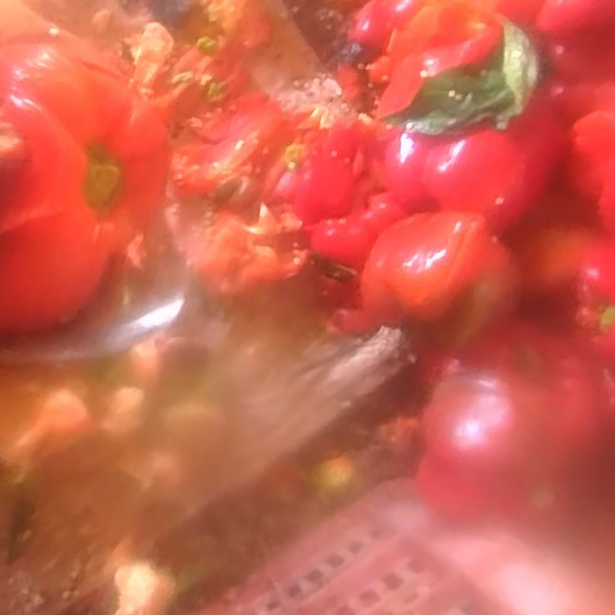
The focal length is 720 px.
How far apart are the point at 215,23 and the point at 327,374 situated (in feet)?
0.915

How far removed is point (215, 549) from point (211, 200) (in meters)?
0.245

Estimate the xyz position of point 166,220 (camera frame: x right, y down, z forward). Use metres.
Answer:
(-0.103, -0.064, 0.512)

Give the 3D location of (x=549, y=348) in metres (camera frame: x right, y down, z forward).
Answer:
(0.162, 0.025, 0.512)

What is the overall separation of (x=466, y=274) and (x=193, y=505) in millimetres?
245

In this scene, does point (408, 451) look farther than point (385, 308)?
Yes

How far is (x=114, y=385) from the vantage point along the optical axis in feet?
1.608

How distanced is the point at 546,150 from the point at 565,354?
0.449 ft

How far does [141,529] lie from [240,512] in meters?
0.070

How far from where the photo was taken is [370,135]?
0.534m

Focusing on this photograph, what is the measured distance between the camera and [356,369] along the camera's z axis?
54.0 cm

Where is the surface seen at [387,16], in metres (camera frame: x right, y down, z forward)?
(0.064, -0.232, 0.560)

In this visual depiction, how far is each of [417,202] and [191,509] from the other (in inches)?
10.56

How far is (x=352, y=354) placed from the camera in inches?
21.34

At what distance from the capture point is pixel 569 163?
0.489 m

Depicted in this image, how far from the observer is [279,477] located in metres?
0.533

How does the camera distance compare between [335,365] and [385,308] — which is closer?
[385,308]

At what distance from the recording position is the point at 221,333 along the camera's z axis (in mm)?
507

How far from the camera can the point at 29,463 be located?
18.21 inches

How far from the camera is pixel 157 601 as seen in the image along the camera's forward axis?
49.9 centimetres

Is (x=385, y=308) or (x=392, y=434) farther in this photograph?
(x=392, y=434)
